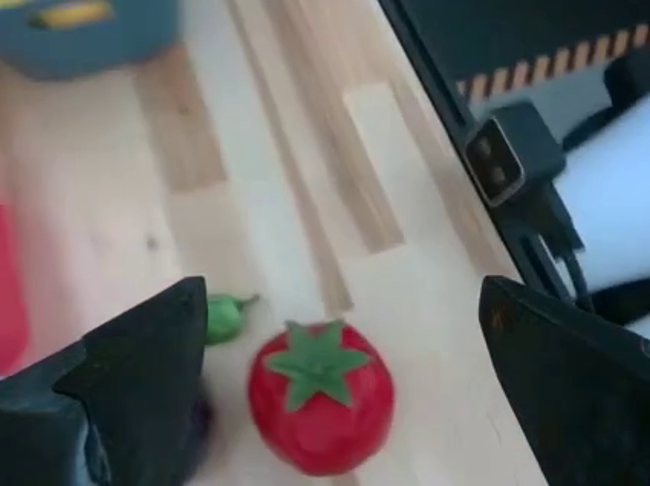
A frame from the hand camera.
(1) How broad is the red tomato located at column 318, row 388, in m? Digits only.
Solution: 0.062
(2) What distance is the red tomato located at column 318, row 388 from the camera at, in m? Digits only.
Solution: 0.207
